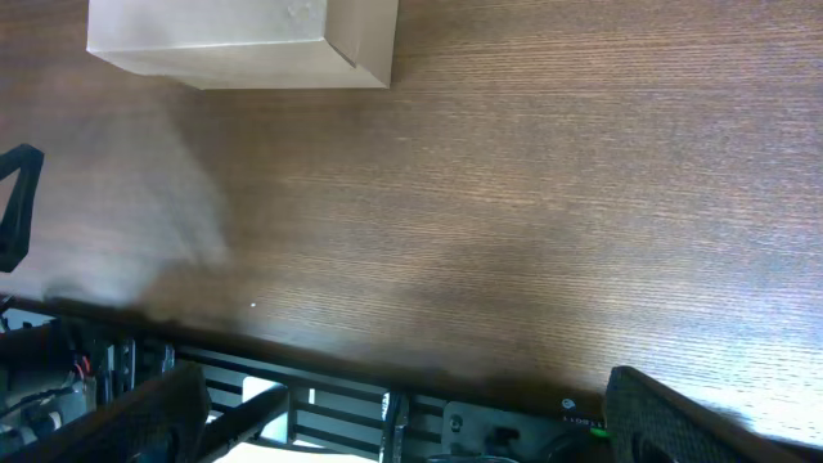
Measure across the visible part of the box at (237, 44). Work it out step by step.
True span ≈ 21.7 cm
Endpoints: (88, 44), (392, 44)
Span in pixels = 392 - 88 = 304 px
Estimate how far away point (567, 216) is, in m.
0.287
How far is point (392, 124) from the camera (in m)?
0.328
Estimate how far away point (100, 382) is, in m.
0.404
